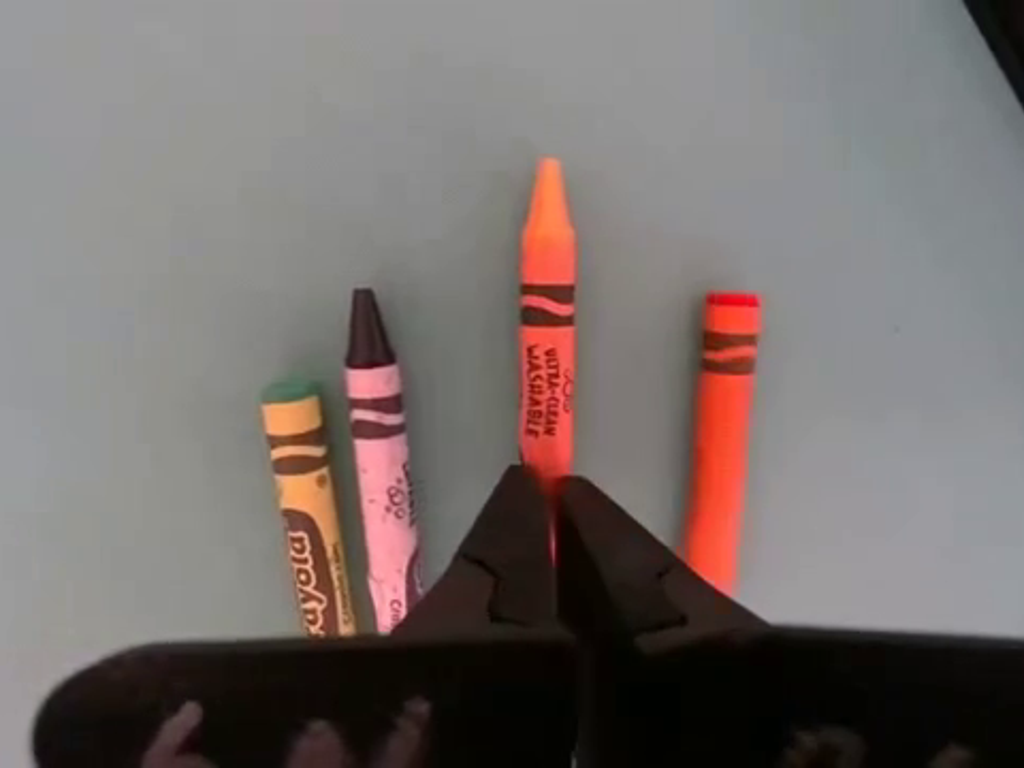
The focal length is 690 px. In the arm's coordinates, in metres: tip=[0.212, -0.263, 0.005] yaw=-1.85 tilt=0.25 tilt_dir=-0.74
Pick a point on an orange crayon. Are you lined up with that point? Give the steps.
Orange crayon: pixel (545, 321)
Spot straight below the gripper: (551, 503)
Error right in the picture ≈ -0.003 m
Error up in the picture ≈ 0.029 m
Picture right, in the arm's axes = (cos(yaw), sin(yaw)) = (cos(-1.85), sin(-1.85)) = (-0.276, -0.961)
Picture up, in the arm's axes = (-sin(yaw), cos(yaw)) = (0.961, -0.276)
Move = error right · picture right + error up · picture up = -0.003 · (-0.276, -0.961) + 0.029 · (0.961, -0.276) = (0.029, -0.005) m
New position = tip + move = (0.212, -0.263) + (0.029, -0.005) = (0.241, -0.268) m
Length of the move = √(0.029² + (-0.005)²) = 0.029 m
Lined up (within 0.02 m)? 0.029 ≥ 0.02, so no
